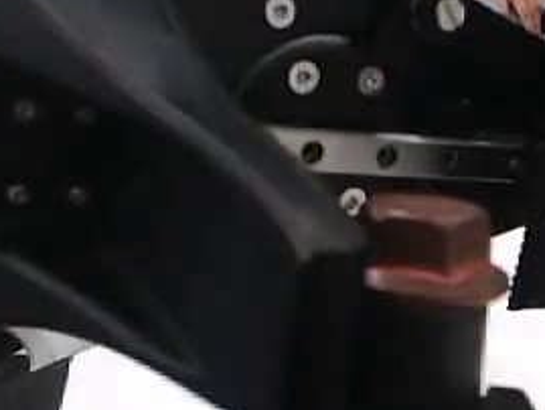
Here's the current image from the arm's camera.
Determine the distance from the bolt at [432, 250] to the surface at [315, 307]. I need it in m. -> 0.014 metres.
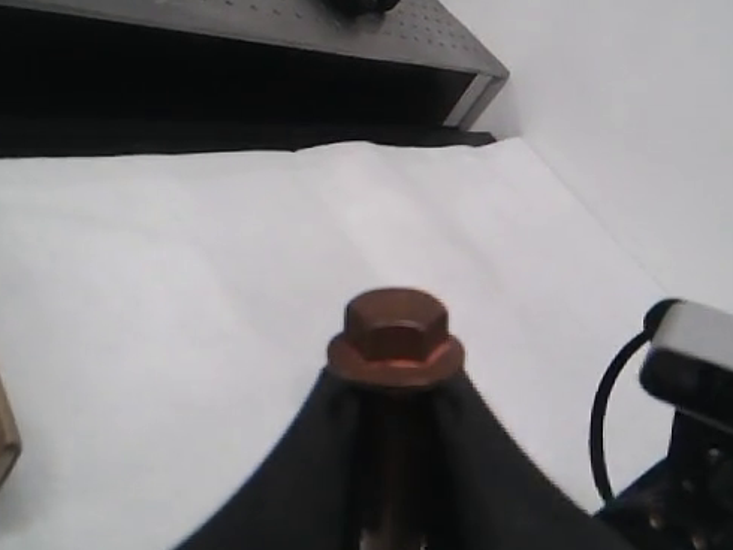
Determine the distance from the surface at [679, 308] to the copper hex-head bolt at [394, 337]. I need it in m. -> 0.158 metres.
